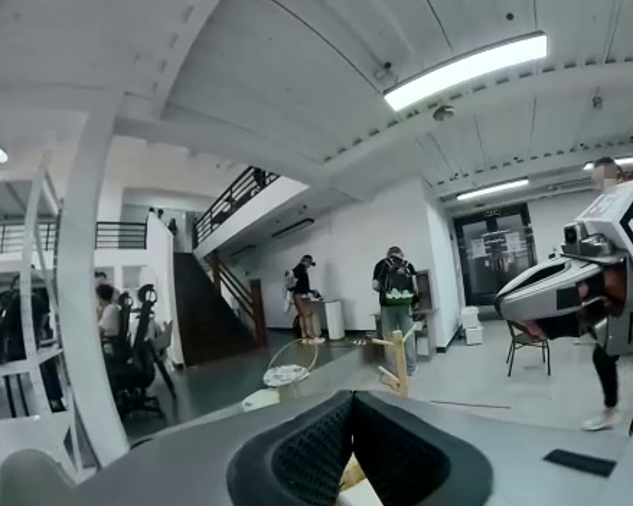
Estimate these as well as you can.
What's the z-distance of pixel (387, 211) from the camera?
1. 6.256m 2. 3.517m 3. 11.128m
2
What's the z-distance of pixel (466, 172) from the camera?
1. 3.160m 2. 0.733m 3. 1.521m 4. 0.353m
1
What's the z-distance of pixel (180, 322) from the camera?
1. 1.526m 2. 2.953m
2
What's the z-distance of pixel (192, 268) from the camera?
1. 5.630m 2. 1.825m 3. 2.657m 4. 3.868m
1
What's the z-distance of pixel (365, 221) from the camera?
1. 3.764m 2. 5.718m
1
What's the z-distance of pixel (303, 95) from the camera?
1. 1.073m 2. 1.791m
2
